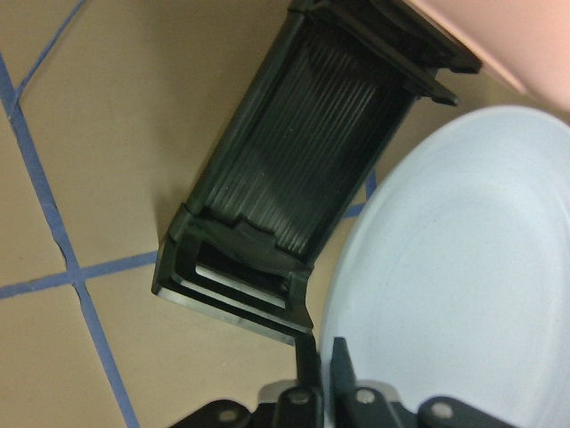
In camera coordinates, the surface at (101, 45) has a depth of 26.9 cm.
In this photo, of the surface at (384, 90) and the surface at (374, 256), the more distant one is the surface at (384, 90).
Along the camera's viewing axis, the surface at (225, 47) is 28.7 cm out.
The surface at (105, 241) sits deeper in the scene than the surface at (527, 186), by 10.8 cm.
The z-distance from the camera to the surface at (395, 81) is 30.2 cm.
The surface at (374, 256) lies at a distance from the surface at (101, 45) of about 22.3 cm.
